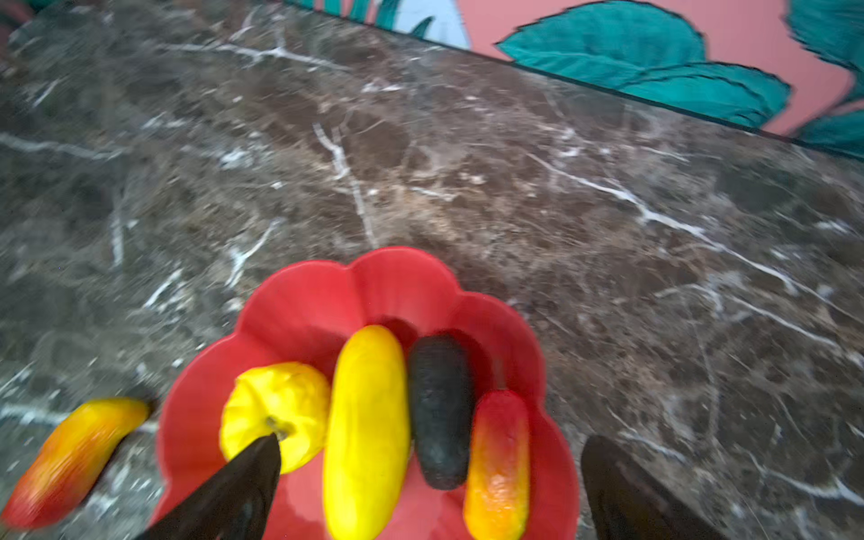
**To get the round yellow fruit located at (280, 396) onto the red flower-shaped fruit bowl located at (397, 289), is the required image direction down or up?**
up

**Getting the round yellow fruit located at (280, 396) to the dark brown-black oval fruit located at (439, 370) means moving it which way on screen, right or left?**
right

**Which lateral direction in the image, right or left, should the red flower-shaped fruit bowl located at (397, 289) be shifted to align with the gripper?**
right

